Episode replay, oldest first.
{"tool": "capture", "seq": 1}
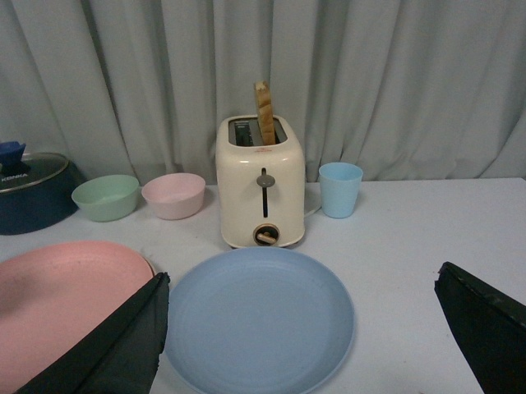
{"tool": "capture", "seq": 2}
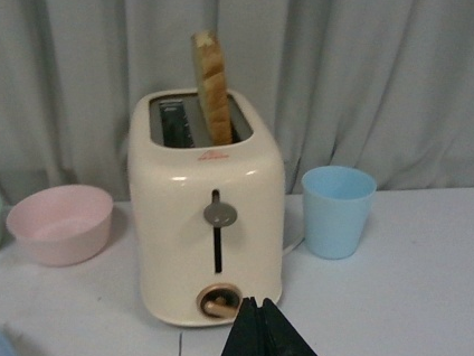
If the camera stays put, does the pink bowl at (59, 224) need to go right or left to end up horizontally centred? Right
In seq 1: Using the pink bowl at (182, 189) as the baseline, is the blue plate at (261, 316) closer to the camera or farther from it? Closer
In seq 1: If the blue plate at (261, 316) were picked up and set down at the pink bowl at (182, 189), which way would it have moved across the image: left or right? Left
